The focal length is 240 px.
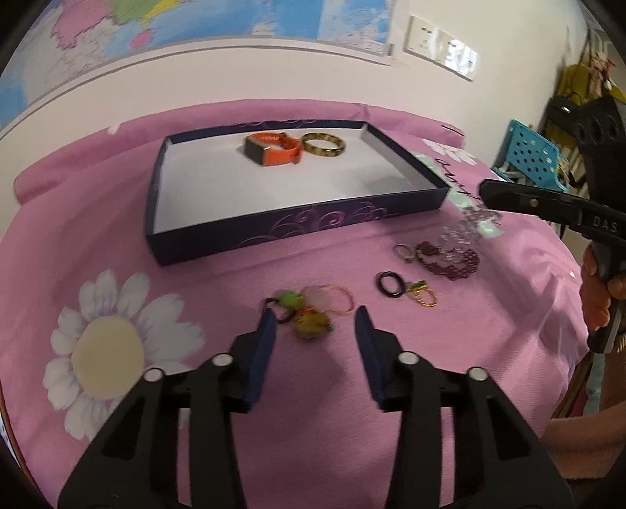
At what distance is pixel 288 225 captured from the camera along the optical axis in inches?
6.96

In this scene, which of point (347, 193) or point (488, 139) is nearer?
point (347, 193)

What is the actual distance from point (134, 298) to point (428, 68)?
0.61 meters

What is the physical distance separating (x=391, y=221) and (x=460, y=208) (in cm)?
12.7

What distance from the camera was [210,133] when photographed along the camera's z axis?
25.6 cm

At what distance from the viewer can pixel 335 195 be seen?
9.19 inches

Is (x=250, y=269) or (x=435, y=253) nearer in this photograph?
(x=250, y=269)

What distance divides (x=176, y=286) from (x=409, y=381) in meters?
0.15

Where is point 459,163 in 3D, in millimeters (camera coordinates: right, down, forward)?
(281, -175, 386)

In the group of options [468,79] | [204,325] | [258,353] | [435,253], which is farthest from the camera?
[468,79]

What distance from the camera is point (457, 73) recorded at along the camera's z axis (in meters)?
0.38

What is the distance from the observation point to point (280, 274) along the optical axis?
6.47 inches

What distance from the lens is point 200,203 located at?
196 mm

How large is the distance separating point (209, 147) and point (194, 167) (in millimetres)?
46

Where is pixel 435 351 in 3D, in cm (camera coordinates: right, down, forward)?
(8.1, 6.7, 13.9)

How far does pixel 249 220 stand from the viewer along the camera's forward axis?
15.6 centimetres

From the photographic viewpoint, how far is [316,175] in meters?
0.25

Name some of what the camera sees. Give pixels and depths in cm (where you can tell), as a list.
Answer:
- small ring [405,251]
- gold ring [421,298]
- brown bangle [324,145]
- blue crate [527,152]
- dark red bead bracelet [449,260]
- orange watch [274,150]: 23.7 cm
